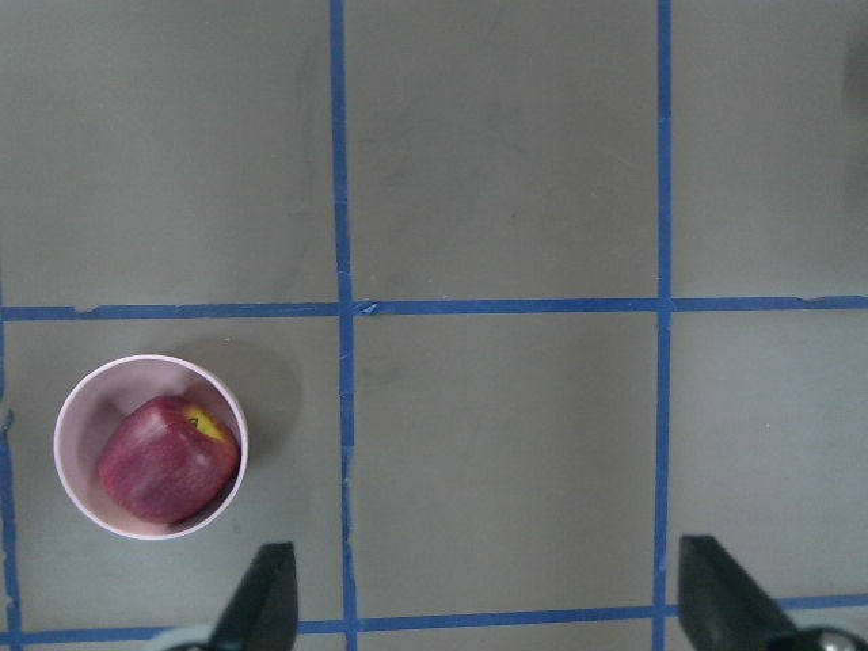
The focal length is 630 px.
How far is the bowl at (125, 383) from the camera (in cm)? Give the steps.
True size ≈ 12.5 cm
Edge pixels: (151, 354), (151, 539)
Apparent size = 539 - 354 = 185 px
Depth = focal length * true size / apparent size = 630 * 12.5 / 185 = 42.6 cm
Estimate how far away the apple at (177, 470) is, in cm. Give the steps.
True size ≈ 7.3 cm
Edge pixels: (125, 418), (209, 502)
Apparent size = sqrt((209 - 125)^2 + (502 - 418)^2) = 119 px
Depth = focal length * true size / apparent size = 630 * 7.3 / 119 = 38.6 cm
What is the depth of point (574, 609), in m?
0.473
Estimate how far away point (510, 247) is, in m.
0.451
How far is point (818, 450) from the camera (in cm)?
47.8
